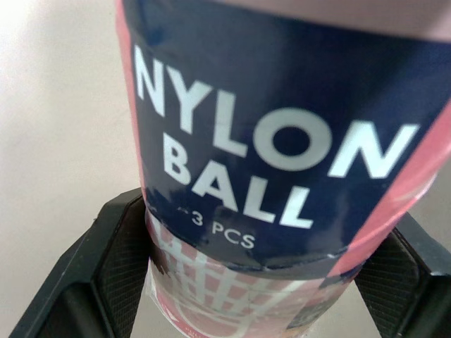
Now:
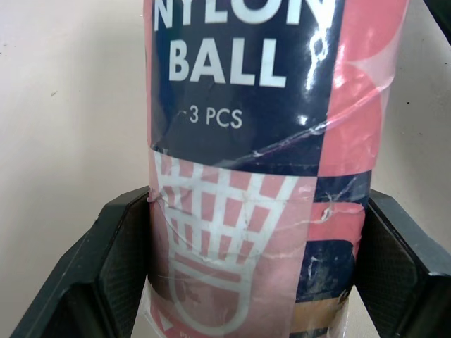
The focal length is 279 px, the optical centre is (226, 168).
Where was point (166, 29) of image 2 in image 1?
moved
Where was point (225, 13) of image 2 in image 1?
moved
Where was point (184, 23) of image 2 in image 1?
moved
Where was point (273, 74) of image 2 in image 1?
moved
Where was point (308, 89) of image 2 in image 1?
moved
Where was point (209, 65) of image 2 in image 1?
moved
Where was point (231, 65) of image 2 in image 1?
moved
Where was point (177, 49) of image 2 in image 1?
moved
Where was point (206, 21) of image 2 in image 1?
moved
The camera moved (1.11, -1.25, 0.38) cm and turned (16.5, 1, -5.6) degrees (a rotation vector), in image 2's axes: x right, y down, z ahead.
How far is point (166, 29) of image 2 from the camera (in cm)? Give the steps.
Match in image 1: it moved, so can't triangulate
Estimated depth ≈ 6.3 cm
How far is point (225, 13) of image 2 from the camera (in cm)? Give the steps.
Match in image 1: it moved, so can't triangulate
Estimated depth ≈ 5.7 cm
